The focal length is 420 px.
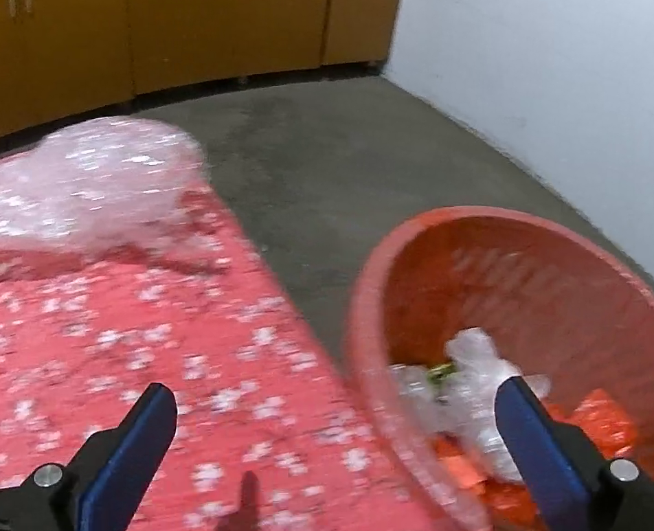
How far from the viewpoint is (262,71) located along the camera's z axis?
1527 millimetres

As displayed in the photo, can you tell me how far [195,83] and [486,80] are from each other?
1.07m

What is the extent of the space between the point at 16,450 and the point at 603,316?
40.7 cm

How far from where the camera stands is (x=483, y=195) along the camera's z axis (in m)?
1.23

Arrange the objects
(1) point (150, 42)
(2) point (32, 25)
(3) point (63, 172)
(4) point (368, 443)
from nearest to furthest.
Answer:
(4) point (368, 443), (3) point (63, 172), (2) point (32, 25), (1) point (150, 42)

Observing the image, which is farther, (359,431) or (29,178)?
(29,178)

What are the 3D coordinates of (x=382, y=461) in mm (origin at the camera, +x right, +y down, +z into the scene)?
(24, 84, 167)

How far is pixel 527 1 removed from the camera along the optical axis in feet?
3.53

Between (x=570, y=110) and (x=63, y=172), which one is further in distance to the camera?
(x=570, y=110)

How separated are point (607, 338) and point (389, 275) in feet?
0.69

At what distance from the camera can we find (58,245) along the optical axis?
208mm

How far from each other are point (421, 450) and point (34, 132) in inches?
63.74

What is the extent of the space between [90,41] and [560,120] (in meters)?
1.56

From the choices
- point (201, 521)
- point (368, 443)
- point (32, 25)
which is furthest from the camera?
point (32, 25)

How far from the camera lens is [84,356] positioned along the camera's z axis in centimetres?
18.1

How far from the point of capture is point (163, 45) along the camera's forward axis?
4.109 ft

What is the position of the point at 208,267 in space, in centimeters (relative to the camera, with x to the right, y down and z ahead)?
(-6.7, 0.1, 23.4)

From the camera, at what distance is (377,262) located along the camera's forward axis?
24.4cm

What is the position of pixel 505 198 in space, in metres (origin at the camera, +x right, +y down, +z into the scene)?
(0.561, -0.211, 1.236)

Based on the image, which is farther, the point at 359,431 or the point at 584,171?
the point at 584,171

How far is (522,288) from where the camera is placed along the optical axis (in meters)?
0.34

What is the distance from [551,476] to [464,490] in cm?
9.1

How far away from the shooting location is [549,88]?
1154 millimetres
